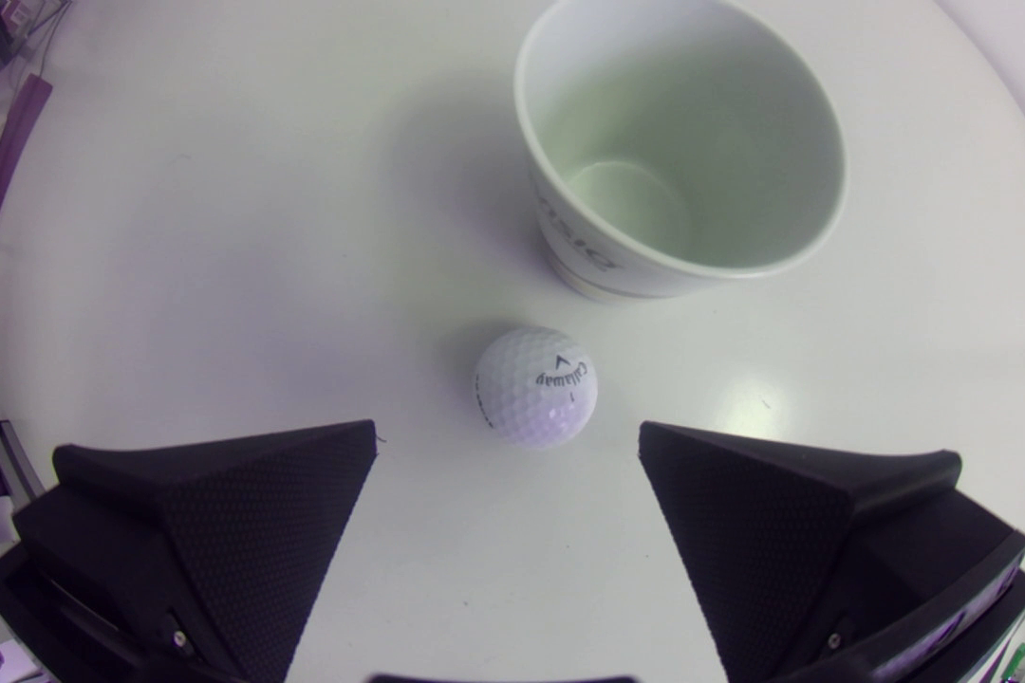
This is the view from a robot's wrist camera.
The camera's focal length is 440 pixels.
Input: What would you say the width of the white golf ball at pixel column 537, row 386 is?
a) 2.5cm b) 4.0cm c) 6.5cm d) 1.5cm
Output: b) 4.0cm
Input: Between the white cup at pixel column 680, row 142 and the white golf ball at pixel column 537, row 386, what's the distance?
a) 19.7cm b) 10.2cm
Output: b) 10.2cm
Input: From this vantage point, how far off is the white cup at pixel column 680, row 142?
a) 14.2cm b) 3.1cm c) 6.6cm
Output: a) 14.2cm
